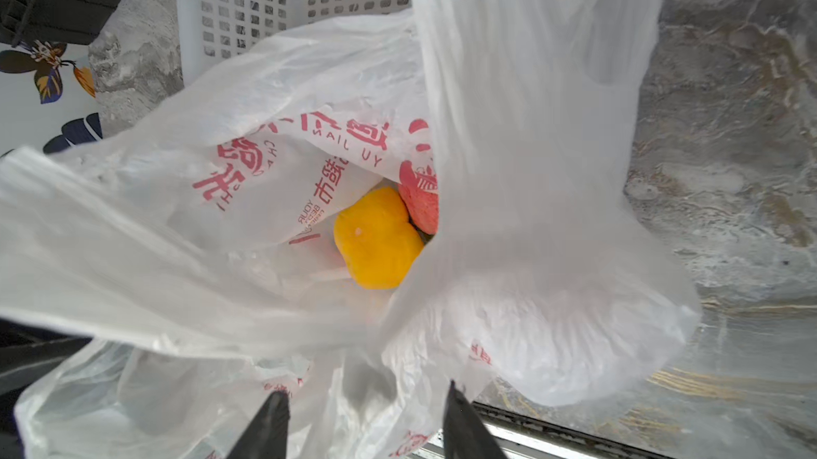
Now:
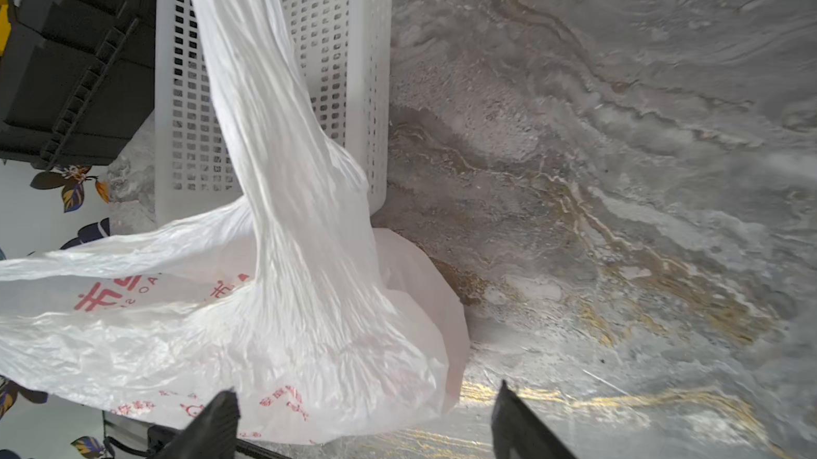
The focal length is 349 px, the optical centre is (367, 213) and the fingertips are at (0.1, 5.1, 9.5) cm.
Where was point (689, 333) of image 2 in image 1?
out of view
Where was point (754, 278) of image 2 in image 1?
out of view
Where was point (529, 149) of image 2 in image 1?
out of view
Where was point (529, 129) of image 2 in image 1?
out of view
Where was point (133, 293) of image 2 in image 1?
[253, 173]
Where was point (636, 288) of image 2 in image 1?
out of view
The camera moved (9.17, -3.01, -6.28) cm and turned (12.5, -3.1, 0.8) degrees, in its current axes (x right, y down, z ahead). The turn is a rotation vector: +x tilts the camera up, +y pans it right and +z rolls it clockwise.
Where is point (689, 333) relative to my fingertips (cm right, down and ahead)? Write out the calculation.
Match in image 1: out of view, so can't triangulate
Depth ≈ 21.9 cm
Right of the camera ≈ 20.3 cm
Down from the camera ≈ 7.1 cm
From the fingertips = (right, down, depth) − fingertips = (20.3, 7.1, 21.9) − (0.1, 5.1, 9.5) = (20.2, 2.0, 12.4) cm
If I closed now, would that point be between the fingertips? no
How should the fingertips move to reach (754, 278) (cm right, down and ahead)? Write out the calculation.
Match in image 1: out of view, so can't triangulate
Depth ≈ 20.4 cm
Right of the camera ≈ 22.7 cm
Down from the camera ≈ 3.6 cm
From the fingertips = (right, down, depth) − fingertips = (22.7, 3.6, 20.4) − (0.1, 5.1, 9.5) = (22.6, -1.5, 10.9) cm
If I closed now, would that point be between the fingertips? no
